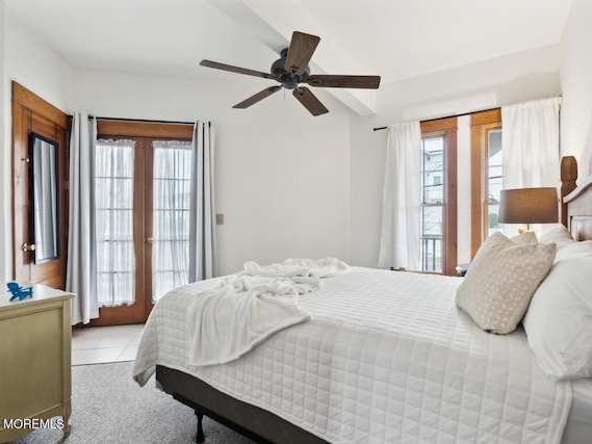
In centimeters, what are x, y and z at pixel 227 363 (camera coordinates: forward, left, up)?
(147, 31, -63)

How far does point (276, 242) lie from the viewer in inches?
154

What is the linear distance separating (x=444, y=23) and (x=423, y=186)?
1536mm

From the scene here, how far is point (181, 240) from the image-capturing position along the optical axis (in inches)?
146

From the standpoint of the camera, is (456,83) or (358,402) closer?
(358,402)

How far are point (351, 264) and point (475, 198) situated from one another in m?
1.52

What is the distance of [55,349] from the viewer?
5.62ft

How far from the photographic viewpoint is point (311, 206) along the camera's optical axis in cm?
397

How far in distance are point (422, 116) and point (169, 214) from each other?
9.81ft

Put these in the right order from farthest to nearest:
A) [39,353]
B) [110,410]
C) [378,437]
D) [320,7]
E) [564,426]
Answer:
[320,7] > [110,410] > [39,353] > [378,437] > [564,426]

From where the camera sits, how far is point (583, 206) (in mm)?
1811

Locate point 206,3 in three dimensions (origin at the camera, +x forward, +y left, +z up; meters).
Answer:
(2.44, 0.67, 1.63)

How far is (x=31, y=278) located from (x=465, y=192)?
13.5ft

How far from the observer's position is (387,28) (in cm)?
274

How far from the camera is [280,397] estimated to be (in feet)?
4.33

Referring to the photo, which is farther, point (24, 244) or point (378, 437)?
point (24, 244)

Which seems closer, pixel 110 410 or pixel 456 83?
pixel 110 410

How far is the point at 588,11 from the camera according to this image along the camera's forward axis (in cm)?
197

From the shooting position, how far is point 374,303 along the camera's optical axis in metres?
1.59

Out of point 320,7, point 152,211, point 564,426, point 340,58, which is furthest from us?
point 152,211

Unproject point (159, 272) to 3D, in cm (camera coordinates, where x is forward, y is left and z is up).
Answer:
(369, 153, -57)

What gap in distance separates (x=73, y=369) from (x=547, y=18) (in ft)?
15.2

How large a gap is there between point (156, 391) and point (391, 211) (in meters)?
2.78
